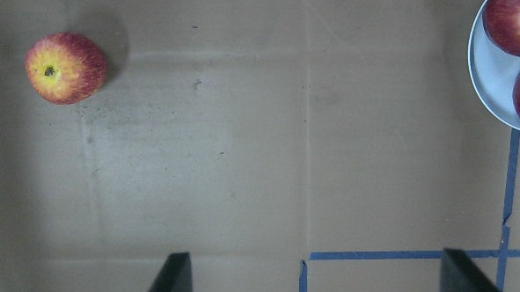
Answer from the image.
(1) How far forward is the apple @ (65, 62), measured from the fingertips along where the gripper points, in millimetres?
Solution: 229 millimetres
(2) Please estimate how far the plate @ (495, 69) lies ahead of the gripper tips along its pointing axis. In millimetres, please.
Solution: 286 millimetres
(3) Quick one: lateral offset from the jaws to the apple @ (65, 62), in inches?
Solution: left by 8.6 inches
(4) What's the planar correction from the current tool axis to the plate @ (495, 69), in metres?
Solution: right by 0.212 metres, up by 0.078 metres
